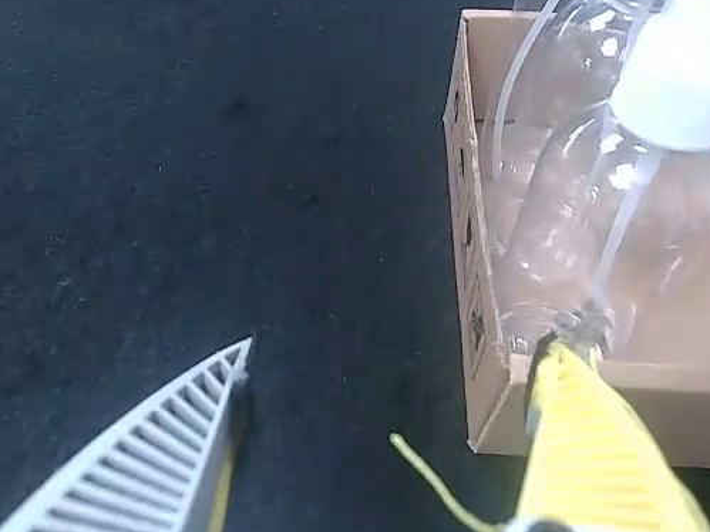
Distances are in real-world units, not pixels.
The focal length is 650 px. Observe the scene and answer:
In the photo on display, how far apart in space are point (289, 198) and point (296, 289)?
3.9 cm

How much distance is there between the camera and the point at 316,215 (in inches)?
9.18

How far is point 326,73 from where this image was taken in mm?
276

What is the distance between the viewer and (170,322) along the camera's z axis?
20.7 cm

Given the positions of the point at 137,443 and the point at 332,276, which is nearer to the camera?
the point at 137,443

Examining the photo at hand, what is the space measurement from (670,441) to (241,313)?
0.423ft

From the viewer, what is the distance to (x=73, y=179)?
23.8 centimetres

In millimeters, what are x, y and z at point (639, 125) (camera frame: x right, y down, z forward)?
(58, -29, 134)

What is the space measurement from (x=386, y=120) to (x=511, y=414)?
136mm

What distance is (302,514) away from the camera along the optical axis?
17.9cm

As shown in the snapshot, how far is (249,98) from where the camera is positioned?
266 millimetres

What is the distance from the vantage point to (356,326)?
211mm

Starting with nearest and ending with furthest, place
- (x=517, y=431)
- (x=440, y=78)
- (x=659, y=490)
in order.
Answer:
1. (x=659, y=490)
2. (x=517, y=431)
3. (x=440, y=78)

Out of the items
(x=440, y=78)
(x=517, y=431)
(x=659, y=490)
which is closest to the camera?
(x=659, y=490)

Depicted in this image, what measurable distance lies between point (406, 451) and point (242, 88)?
0.163 meters

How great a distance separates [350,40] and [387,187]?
8.8cm

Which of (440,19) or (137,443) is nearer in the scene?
(137,443)

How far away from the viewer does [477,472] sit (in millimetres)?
190

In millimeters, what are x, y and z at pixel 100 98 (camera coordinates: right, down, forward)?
(-107, -70, 264)

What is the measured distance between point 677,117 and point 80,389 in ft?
0.565

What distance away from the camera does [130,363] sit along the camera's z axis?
0.651 ft

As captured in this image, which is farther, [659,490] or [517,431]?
[517,431]

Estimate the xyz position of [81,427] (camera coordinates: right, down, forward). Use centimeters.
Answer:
(-7.9, 4.7, 18.8)
